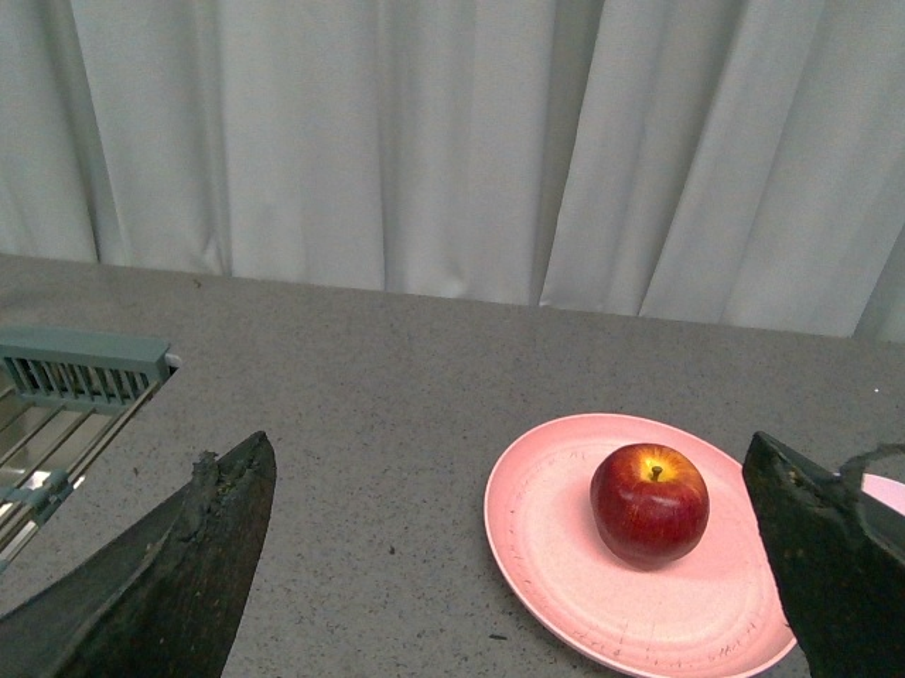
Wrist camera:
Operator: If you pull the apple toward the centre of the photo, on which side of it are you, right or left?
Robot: left
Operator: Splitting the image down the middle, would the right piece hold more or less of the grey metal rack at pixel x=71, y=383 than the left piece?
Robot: less
